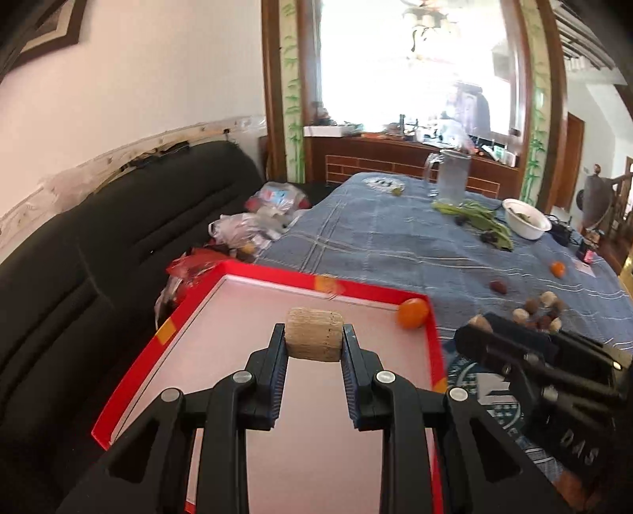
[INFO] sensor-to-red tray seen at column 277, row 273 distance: 0.291 m.
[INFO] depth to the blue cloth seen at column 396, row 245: 0.394 m.
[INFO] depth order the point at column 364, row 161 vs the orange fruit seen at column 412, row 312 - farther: The point at column 364, row 161.
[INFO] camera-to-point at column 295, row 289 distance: 0.292 m.
